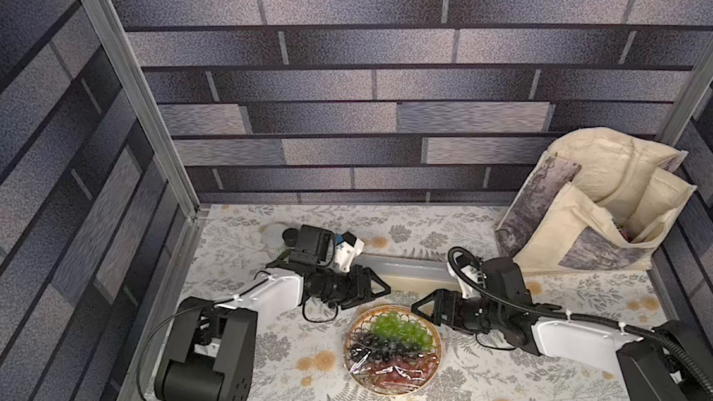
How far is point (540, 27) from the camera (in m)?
0.924
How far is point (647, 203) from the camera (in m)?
0.976
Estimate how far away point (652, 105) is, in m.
1.052
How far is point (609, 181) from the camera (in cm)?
104.2
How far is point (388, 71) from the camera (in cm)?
99.2
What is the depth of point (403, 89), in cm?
101.9
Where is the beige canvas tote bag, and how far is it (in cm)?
(597, 200), 109.1 cm
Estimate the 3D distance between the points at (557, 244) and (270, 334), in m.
0.651
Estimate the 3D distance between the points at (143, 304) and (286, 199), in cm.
44.1
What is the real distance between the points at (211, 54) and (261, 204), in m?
0.416
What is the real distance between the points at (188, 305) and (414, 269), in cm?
56.6
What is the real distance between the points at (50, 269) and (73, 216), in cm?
10.8
